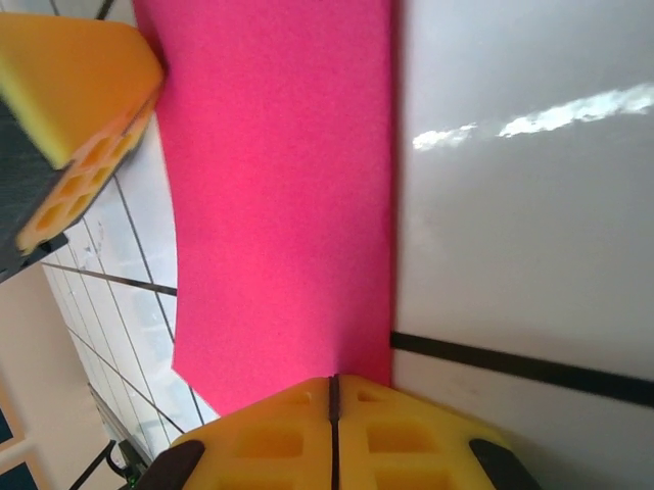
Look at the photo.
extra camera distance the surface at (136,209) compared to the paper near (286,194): 8cm.
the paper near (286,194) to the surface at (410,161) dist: 3cm.
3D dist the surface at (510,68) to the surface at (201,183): 9cm.
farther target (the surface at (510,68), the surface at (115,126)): The surface at (115,126).
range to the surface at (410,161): 6cm.
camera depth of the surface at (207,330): 15cm.
